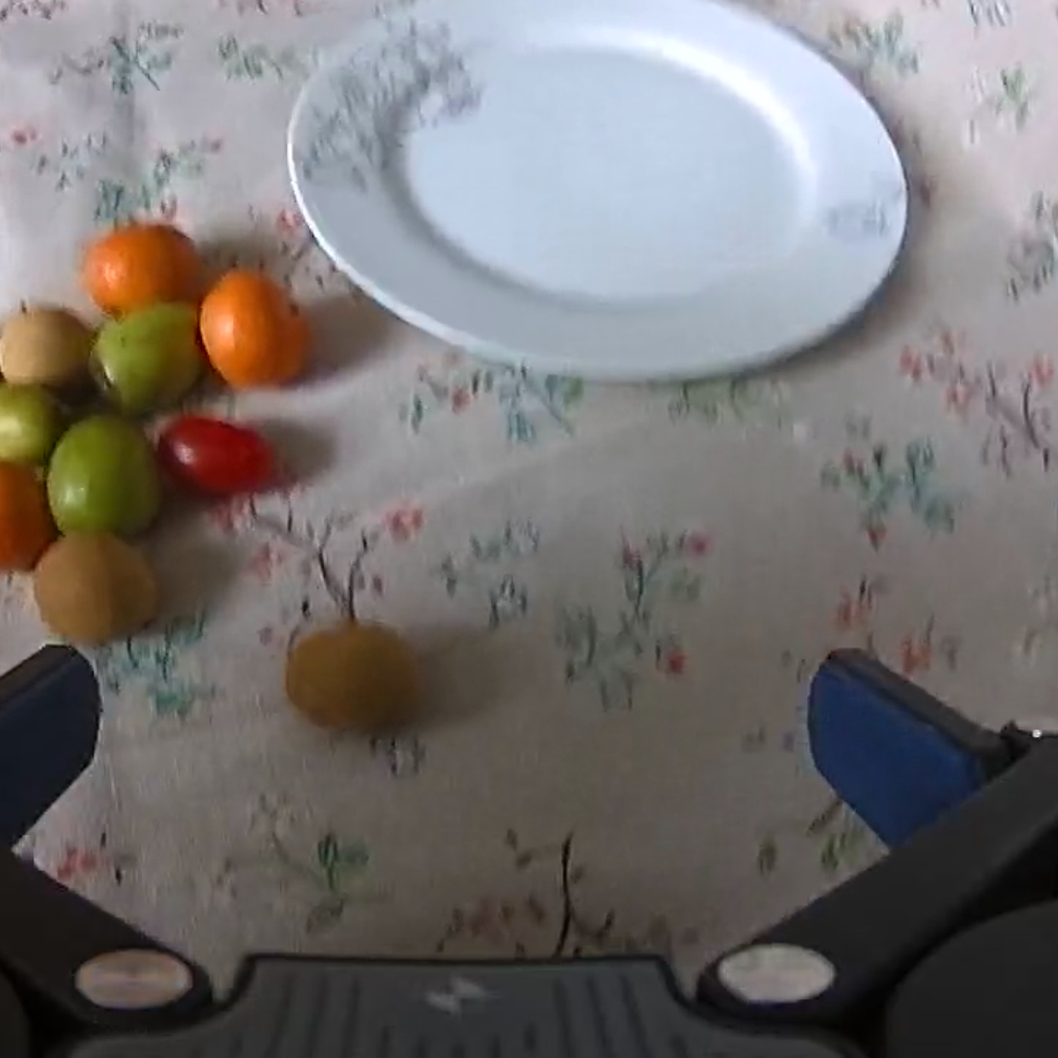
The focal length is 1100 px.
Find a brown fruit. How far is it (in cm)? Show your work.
Location: (349, 676)
Edges: (285, 677), (418, 677)
Span in the image = 418 − 285 = 133 px
True span ≈ 2.9 cm
Distance from the camera = focal length × true span / span in the image = 1100 × 2.9 / 133 = 24.0 cm
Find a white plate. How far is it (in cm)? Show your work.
Location: (610, 180)
Edges: (290, 126), (903, 228)
Span in the image = √((903 − 290)² + (228 − 126)²) = 621 px
True span ≈ 20.3 cm
Distance from the camera = focal length × true span / span in the image = 1100 × 20.3 / 621 = 36.0 cm
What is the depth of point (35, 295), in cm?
32.6
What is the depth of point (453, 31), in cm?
39.5
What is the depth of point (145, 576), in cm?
25.3
